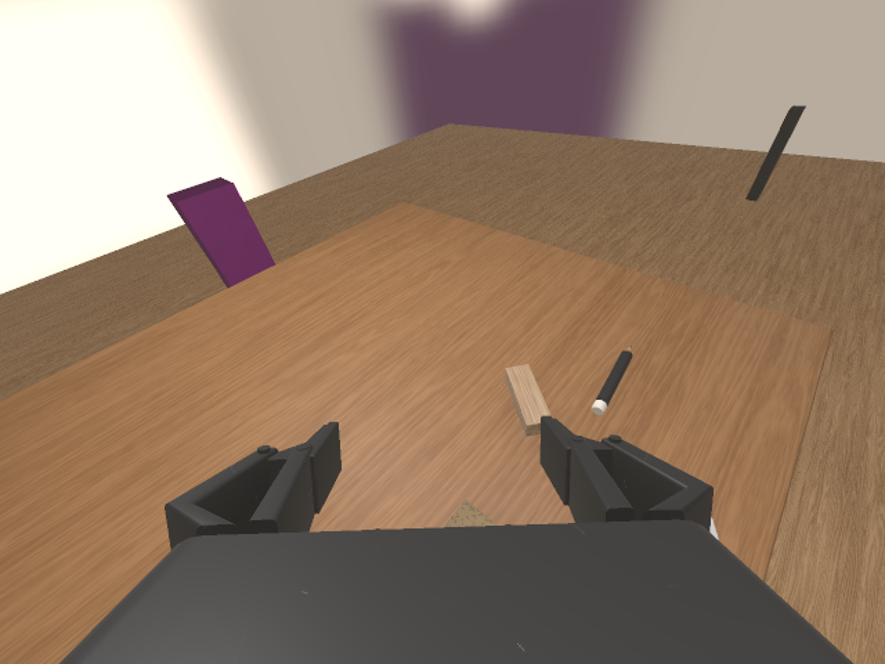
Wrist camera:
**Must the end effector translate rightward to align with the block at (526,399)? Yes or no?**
yes

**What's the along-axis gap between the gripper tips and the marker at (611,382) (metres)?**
0.296 metres

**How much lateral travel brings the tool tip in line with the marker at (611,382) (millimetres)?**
239 millimetres right

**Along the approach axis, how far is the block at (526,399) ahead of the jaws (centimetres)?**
27.9 centimetres

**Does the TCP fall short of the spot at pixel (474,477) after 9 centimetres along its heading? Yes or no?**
yes

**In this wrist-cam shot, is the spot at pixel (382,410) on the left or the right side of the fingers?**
left

